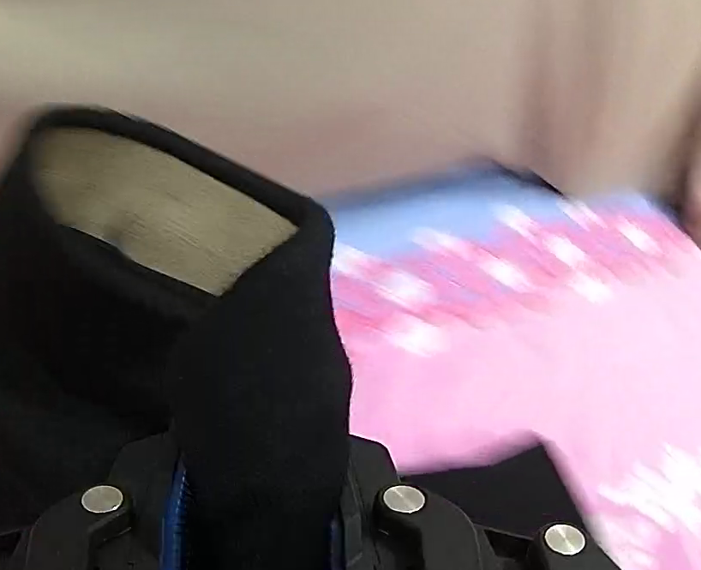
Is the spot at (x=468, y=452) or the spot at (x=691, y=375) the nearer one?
the spot at (x=468, y=452)
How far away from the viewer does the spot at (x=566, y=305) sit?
479mm
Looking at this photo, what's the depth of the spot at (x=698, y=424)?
359mm
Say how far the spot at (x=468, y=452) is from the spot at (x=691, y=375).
244mm
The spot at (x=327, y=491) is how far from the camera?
84mm
